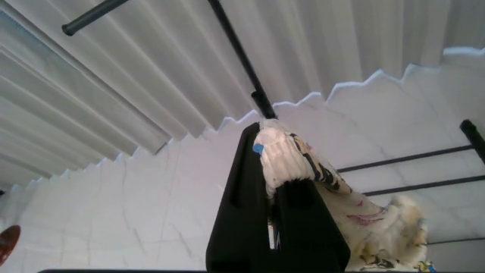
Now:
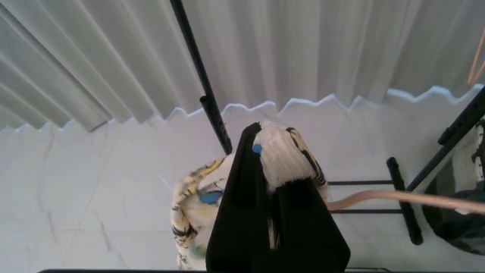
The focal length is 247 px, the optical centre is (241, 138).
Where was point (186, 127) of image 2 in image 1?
[237, 133]
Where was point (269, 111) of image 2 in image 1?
[315, 101]
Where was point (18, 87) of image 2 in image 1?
[95, 127]
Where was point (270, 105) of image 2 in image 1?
[316, 96]
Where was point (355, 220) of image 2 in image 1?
[434, 194]
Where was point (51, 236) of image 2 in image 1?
[140, 249]
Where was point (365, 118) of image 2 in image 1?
[422, 86]
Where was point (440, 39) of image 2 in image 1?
out of view
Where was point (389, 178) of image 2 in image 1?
[468, 143]
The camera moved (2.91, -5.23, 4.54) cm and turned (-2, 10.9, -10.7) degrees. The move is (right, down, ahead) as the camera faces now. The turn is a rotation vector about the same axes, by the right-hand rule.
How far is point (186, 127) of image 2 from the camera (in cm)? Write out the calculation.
In image 1: (237, 133)
Lens distortion: small
Corrected for the turn = (237, 133) rotated by (2, -10.9, 10.7) degrees = (191, 119)
Shift in y = 119 - 127 = -8 px, too small to triangulate
Depth ≈ 161.4 cm
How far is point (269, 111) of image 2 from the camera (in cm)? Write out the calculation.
In image 1: (315, 101)
Lens distortion: small
Corrected for the turn = (315, 101) rotated by (2, -10.9, 10.7) degrees = (273, 103)
Shift in y = 103 - 111 = -8 px, too small to triangulate
Depth ≈ 156.7 cm
